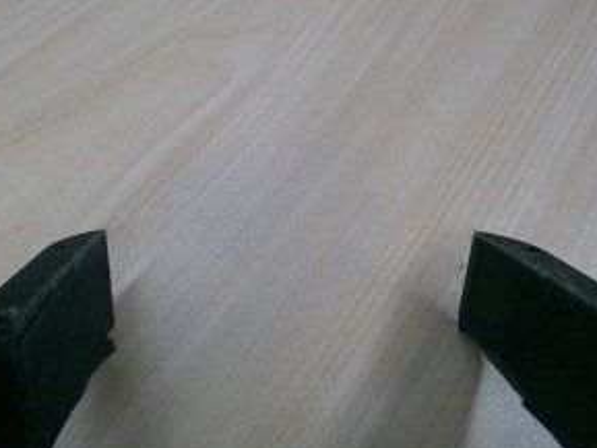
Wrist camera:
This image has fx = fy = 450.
What's the camera depth reading for pixel column 325, row 339?
approx. 4.0 inches
From the camera, how far is pixel column 217, row 424?
approx. 3.6 inches
How far into the scene is pixel column 228, row 203, counting from the camera?
approx. 4.6 inches
Can you estimate how far pixel column 275, row 15 is from pixel column 325, row 339?
approx. 4.4 inches
Depth reading at pixel column 443, row 389?
approx. 3.9 inches
Report the depth value at pixel column 484, row 205.
approx. 4.9 inches
